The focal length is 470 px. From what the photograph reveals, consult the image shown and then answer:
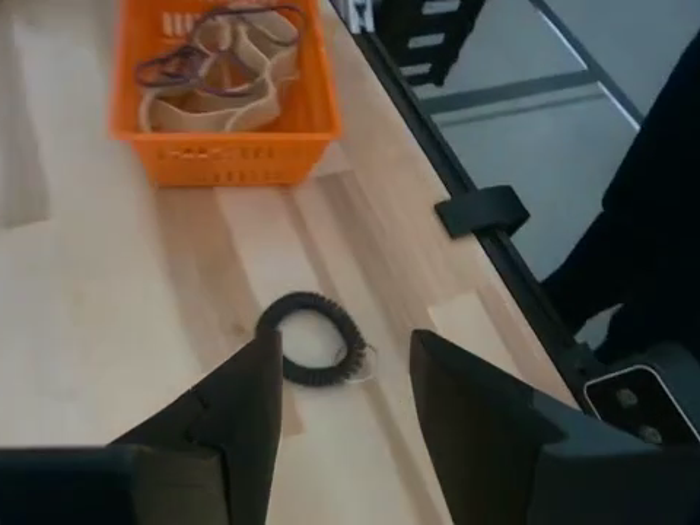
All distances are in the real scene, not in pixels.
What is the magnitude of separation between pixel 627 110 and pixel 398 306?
191.5 cm

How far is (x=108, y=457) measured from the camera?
0.03 meters

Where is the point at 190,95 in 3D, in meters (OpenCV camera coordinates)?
(-0.091, -0.095, 0.261)

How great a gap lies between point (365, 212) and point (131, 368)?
16.1cm

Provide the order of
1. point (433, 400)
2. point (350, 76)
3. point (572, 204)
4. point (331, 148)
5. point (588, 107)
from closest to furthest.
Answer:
point (433, 400) < point (331, 148) < point (350, 76) < point (572, 204) < point (588, 107)

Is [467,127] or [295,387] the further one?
[467,127]

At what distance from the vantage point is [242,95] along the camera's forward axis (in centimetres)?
26.4

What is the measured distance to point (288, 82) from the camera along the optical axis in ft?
0.93

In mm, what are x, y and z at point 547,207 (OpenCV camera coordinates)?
(601, -167, 1500)

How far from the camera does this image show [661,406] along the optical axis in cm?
22.4

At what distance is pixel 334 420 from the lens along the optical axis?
0.762 ft

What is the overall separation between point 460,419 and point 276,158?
199 millimetres

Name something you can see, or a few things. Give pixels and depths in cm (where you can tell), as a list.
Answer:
- orange basket (226,73): 28.0 cm
- small black ring (309,339)

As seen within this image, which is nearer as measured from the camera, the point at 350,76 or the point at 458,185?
the point at 458,185

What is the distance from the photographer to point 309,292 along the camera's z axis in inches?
10.01

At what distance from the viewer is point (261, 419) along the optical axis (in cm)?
7.5

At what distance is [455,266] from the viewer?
292 mm

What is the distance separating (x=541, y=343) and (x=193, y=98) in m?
0.24
